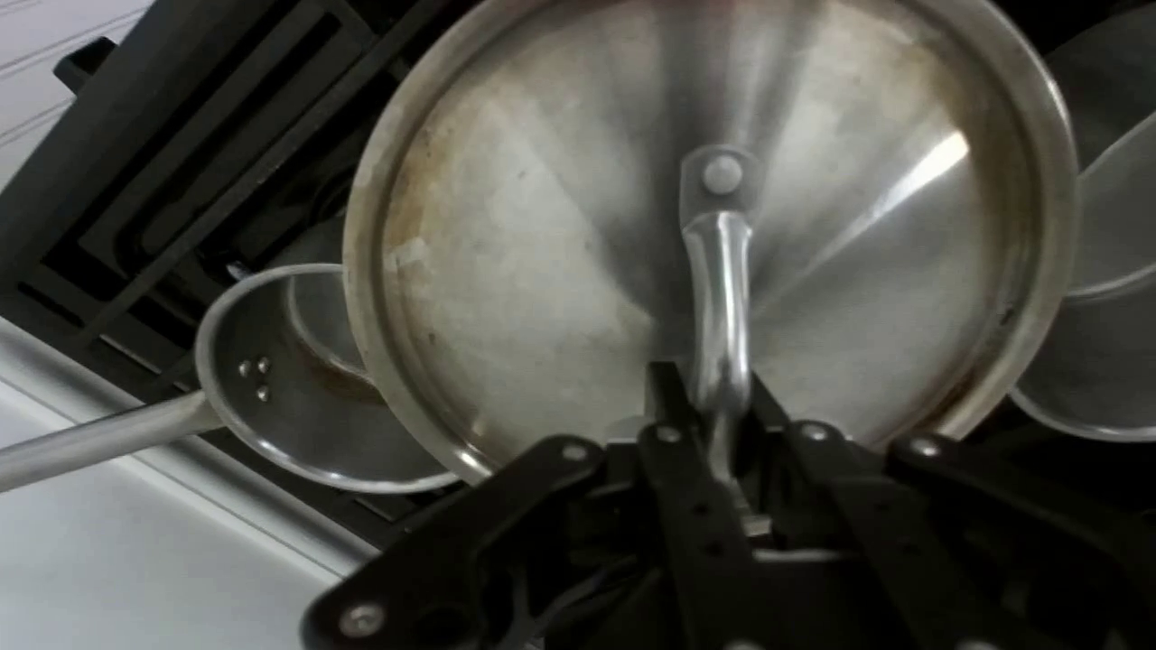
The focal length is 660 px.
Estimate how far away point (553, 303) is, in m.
0.18
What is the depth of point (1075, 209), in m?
0.16
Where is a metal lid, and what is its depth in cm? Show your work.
Location: (885, 97)
Edge pixels: (345, 240), (1073, 240)
Apparent size = 1073 - 345 = 728 px
True size: about 18.5 cm
Depth = focal length * true size / apparent size = 660 * 18.5 / 728 = 16.8 cm
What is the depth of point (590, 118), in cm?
15.8
